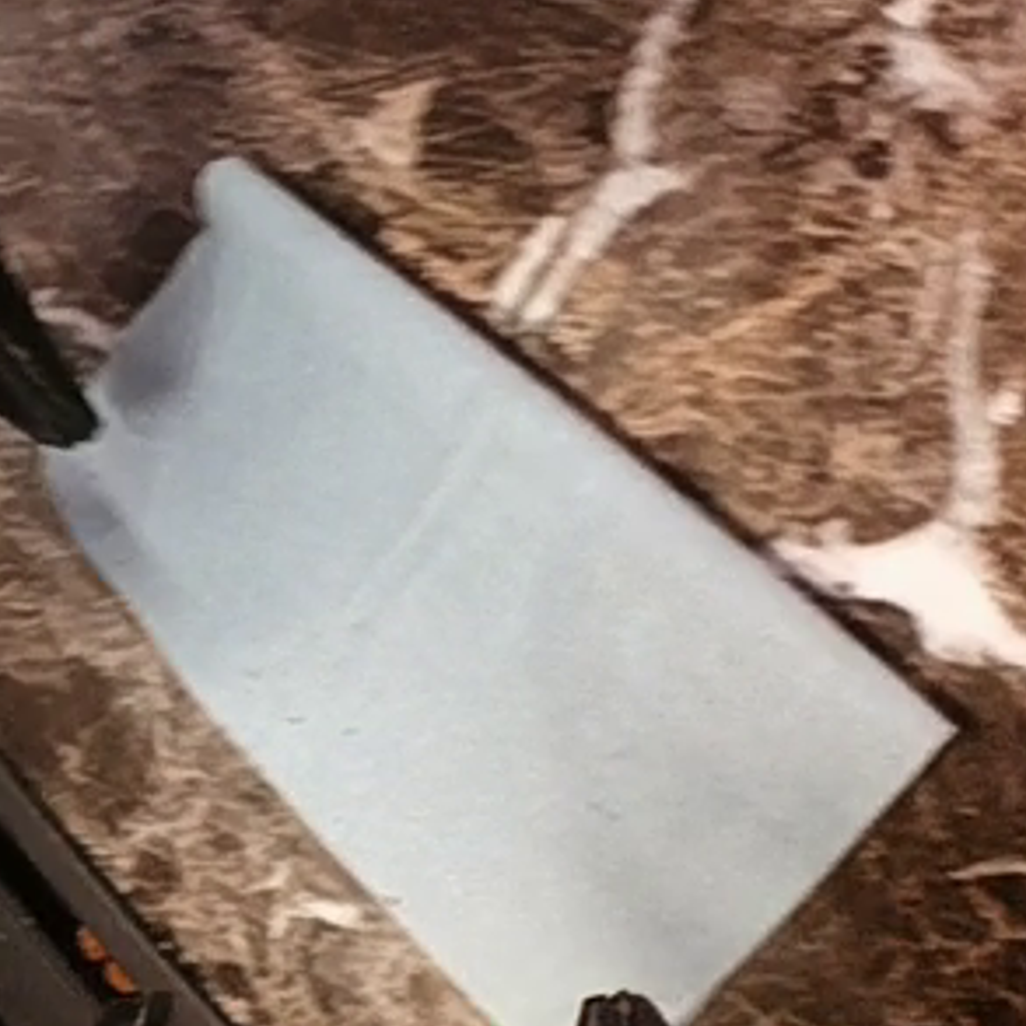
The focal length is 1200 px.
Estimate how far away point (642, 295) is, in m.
0.157
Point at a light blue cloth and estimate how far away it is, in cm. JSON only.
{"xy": [534, 695], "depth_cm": 15.3}
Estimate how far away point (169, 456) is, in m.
0.190
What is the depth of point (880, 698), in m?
0.131
